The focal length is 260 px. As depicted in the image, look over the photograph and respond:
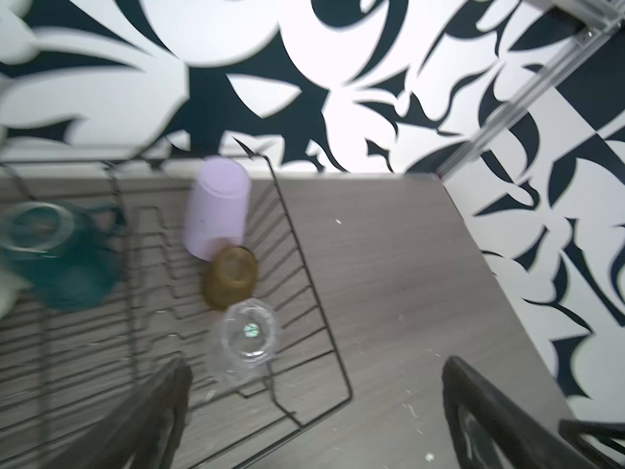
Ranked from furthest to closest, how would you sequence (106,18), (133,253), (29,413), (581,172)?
(581,172)
(133,253)
(106,18)
(29,413)

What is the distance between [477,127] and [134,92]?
2.556 feet

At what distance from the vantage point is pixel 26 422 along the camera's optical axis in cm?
26.3

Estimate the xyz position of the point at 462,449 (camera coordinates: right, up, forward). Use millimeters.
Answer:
(47, -64, 85)

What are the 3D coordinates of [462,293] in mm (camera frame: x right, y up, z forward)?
(339, -123, 596)

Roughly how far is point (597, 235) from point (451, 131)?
37.0 cm

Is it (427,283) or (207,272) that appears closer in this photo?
(207,272)

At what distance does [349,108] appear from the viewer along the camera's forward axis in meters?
0.510

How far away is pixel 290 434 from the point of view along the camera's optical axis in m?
0.344

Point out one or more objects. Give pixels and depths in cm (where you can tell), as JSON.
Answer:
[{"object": "clear glass", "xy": [250, 332]}, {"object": "lilac tumbler", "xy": [216, 207], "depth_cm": 30.3}, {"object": "olive-brown glass", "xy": [231, 276]}]

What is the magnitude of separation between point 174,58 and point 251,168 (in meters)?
0.216

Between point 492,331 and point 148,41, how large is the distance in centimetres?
77.4

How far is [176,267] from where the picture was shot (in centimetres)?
39.0

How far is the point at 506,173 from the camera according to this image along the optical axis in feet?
2.292

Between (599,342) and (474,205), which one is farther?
(474,205)

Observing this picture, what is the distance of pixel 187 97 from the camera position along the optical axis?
390mm

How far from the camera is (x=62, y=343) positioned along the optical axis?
300 millimetres

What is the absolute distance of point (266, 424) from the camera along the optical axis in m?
0.344
